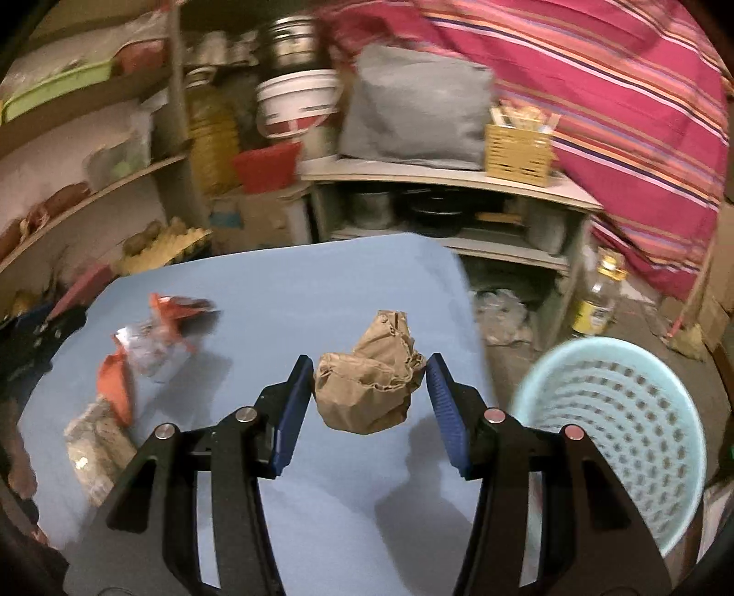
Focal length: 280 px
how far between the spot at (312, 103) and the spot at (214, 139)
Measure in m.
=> 0.359
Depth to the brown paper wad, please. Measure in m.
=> 0.099
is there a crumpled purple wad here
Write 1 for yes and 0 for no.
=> 0
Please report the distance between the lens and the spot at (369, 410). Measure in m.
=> 0.099
